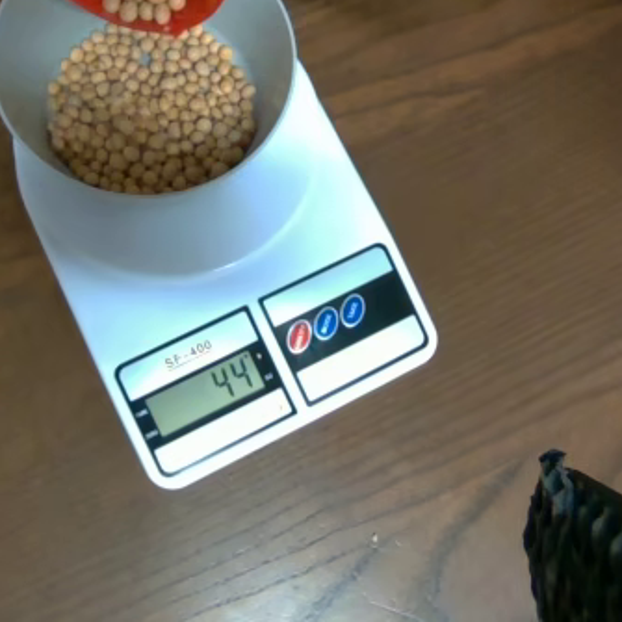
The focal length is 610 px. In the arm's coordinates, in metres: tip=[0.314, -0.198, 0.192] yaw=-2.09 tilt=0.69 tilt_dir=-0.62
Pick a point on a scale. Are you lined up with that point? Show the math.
Scale: pixel (208, 298)
Spot straight below the gripper: (212, 454)
Offset right in the image ≈ -0.003 m
Offset up in the image ≈ 0.071 m
Image right, in the arm's axes = (cos(yaw), sin(yaw)) = (cos(-2.09), sin(-2.09)) = (-0.496, -0.868)
Image up, in the arm's axes = (-sin(yaw), cos(yaw)) = (0.868, -0.496)
Move = offset right * image right + offset up * image up = -0.003 * (-0.496, -0.868) + 0.071 * (0.868, -0.496) = (0.063, -0.033) m
New position = tip + move = (0.314, -0.198) + (0.063, -0.033) = (0.377, -0.231) m
Length of the move = sqrt(0.063^2 + (-0.033)^2) = 0.071 m
Lined up (within 0.02 m)? 0.071 >= 0.02, so no
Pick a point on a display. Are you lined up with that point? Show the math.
Display: pixel (218, 379)
Spot straight below the gripper: (212, 454)
Offset right in the image ≈ 0.002 m
Offset up in the image ≈ 0.033 m
Image right, in the arm's axes = (cos(yaw), sin(yaw)) = (cos(-2.09), sin(-2.09)) = (-0.496, -0.868)
Image up, in the arm's axes = (-sin(yaw), cos(yaw)) = (0.868, -0.496)
Move = offset right * image right + offset up * image up = 0.002 * (-0.496, -0.868) + 0.033 * (0.868, -0.496) = (0.028, -0.018) m
New position = tip + move = (0.314, -0.198) + (0.028, -0.018) = (0.342, -0.216) m
Length of the move = sqrt(0.028^2 + (-0.018)^2) = 0.033 m
Lined up (within 0.02 m)? 0.033 >= 0.02, so no
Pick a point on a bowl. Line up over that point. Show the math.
Bowl: pixel (268, 127)
Spot straight below the gripper: (212, 454)
Offset right in the image ≈ 0.019 m
Offset up in the image ≈ 0.136 m
Image right, in the arm's axes = (cos(yaw), sin(yaw)) = (cos(-2.09), sin(-2.09)) = (-0.496, -0.868)
Image up, in the arm's axes = (-sin(yaw), cos(yaw)) = (0.868, -0.496)
Move = offset right * image right + offset up * image up = 0.019 * (-0.496, -0.868) + 0.136 * (0.868, -0.496) = (0.109, -0.084) m
New position = tip + move = (0.314, -0.198) + (0.109, -0.084) = (0.423, -0.282) m
Length of the move = sqrt(0.109^2 + (-0.084)^2) = 0.138 m
Lined up before moving (within 0.02 m)? 0.138 >= 0.02, so no
